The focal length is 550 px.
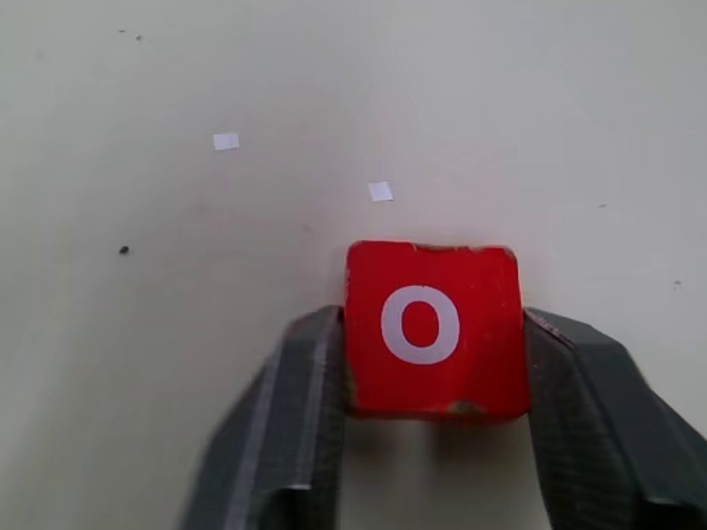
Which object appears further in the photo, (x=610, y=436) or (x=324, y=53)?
(x=324, y=53)

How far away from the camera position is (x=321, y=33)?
0.131 m

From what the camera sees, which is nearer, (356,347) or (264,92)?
(356,347)

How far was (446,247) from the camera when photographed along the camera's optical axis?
4.15 inches

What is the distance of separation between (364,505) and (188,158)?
0.246ft

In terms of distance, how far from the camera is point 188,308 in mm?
97

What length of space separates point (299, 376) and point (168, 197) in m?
0.051

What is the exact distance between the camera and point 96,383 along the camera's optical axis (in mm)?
90

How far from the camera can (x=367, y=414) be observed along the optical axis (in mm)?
92

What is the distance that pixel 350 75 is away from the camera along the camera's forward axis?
0.414ft

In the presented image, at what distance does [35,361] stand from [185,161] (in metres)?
0.048

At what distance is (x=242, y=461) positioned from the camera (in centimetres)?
6.2

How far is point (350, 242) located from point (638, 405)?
5.7cm

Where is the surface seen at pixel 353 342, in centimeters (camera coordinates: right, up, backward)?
(0.0, -1.4, -9.6)

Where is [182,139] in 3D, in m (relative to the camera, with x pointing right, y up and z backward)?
(-0.036, 0.026, -0.114)

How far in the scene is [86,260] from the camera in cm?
10.0

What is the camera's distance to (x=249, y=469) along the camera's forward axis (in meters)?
0.061

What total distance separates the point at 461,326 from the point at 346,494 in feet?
0.114

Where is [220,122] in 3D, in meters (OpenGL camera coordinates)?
(-0.028, 0.030, -0.117)

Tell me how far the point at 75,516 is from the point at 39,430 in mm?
16

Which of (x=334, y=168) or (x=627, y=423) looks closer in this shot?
(x=627, y=423)

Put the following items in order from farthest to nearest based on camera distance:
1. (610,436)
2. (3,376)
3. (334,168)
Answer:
(334,168) → (3,376) → (610,436)

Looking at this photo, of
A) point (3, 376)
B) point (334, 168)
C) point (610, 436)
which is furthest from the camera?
point (334, 168)
